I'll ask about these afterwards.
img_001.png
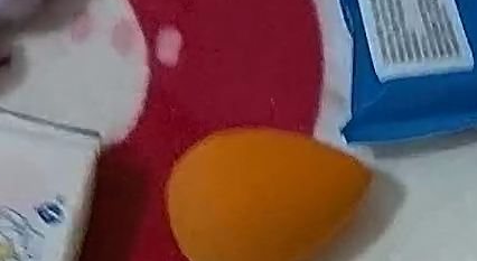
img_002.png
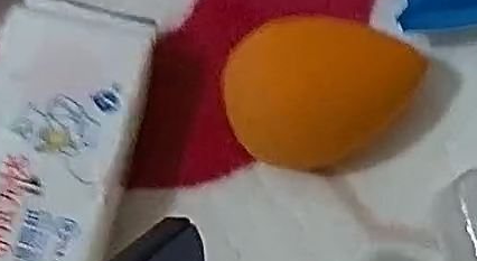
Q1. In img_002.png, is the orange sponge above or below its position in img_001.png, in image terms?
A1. Above.

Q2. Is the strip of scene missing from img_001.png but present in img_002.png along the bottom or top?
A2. Bottom.

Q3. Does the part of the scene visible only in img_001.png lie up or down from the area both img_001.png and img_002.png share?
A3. Up.

